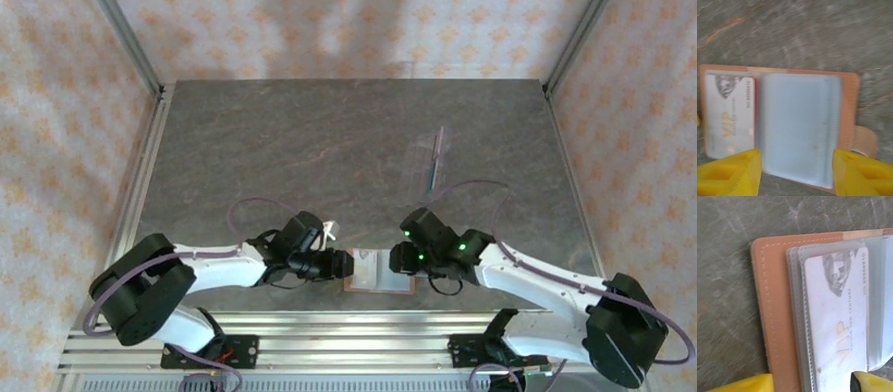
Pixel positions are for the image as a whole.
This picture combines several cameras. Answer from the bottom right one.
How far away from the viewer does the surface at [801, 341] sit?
98 millimetres
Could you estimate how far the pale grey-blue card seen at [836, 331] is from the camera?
110 millimetres
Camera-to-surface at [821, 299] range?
101 millimetres
